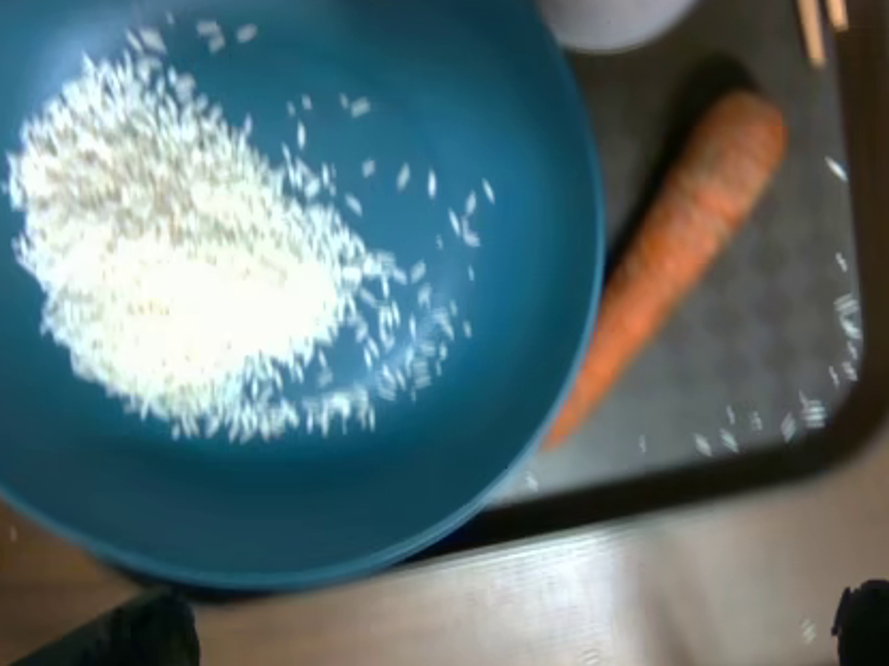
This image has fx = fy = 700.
the orange carrot seen at [733, 153] grip opening (cm) = 2.2
length of the orange carrot seen at [733, 153] (cm) = 12.6
